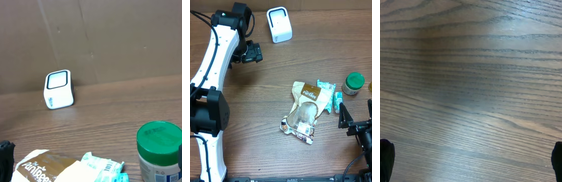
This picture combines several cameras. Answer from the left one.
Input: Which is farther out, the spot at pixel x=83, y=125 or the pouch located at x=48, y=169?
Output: the spot at pixel x=83, y=125
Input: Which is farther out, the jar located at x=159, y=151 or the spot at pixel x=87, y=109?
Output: the spot at pixel x=87, y=109
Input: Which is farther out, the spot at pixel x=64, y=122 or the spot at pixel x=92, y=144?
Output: the spot at pixel x=64, y=122
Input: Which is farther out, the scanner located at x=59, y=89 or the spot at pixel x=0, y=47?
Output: the spot at pixel x=0, y=47
